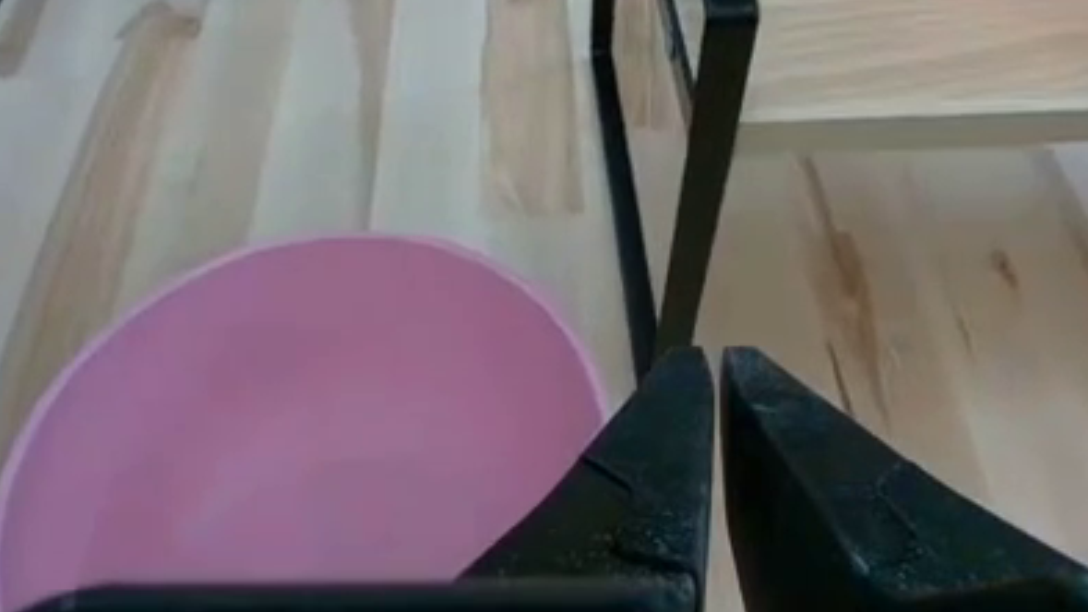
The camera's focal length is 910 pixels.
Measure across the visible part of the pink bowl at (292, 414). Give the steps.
Actual span ≈ 14.9 cm
Opposite edges: (15, 445), (599, 387)
Span in the image = √((599 - 15)² + (445 - 387)²) = 587 px
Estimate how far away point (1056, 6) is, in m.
0.24
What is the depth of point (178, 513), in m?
0.27
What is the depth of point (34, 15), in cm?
43.7
